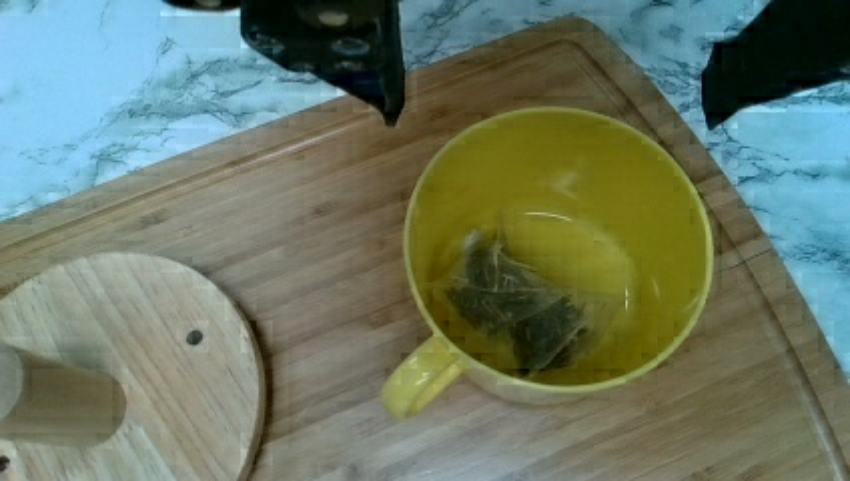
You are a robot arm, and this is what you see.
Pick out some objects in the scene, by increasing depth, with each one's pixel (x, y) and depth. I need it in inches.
tea bag: [546, 325]; 10.4 in
round wooden stand: [115, 365]; 10.5 in
yellow mug: [588, 199]; 11.0 in
wooden cutting board: [297, 217]; 12.5 in

